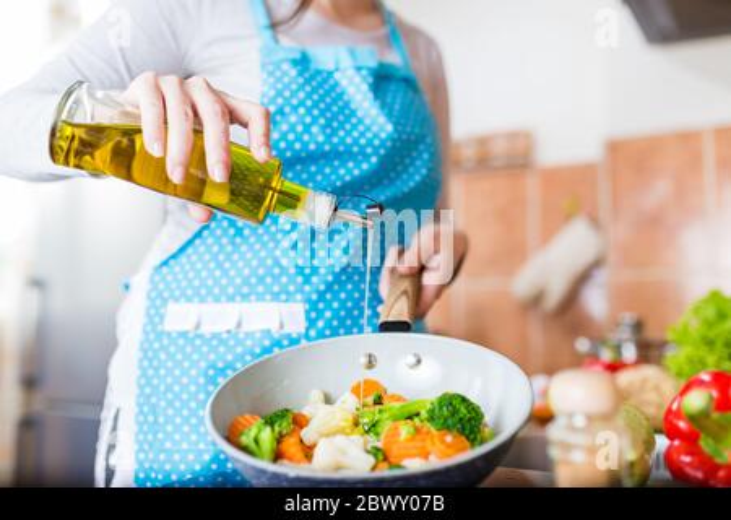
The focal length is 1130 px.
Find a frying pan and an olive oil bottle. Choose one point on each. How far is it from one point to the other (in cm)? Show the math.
Frying pan: pixel (398, 376), depth ~ 100.9 cm
Olive oil bottle: pixel (129, 161), depth ~ 95.9 cm
Difference in the image plane ~ 29.7 cm
Depth difference = 100.9 - 95.9 = 5.0 cm
Straight-line distance = sqrt(difference in the image plane**2 + depth difference**2) = sqrt(29.7**2 + 5.0**2) = 30.1 cm
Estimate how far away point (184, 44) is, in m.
1.098
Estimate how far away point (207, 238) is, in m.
1.105
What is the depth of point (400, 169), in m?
1.189
